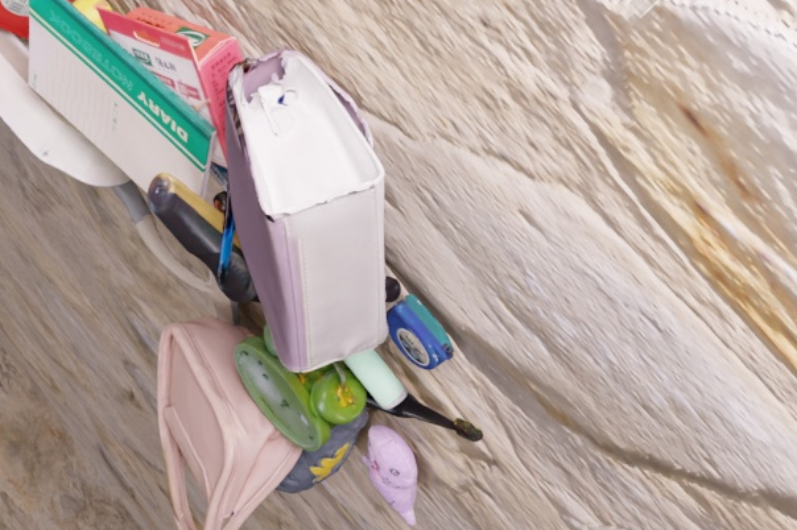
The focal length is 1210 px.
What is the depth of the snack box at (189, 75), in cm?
94.5
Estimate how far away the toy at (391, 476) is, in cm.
112.9
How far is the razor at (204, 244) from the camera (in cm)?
98.9
